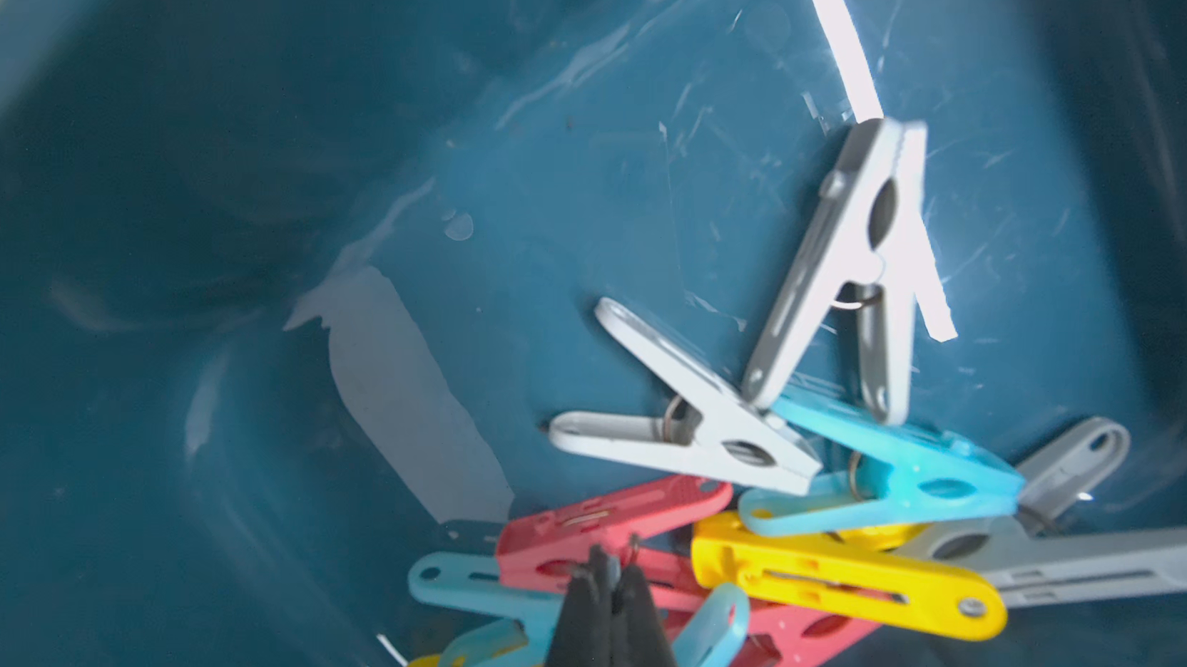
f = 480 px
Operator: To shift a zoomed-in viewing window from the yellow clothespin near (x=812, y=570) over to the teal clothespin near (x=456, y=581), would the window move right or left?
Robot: Left
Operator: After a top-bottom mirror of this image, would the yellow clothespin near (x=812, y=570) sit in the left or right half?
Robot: Right
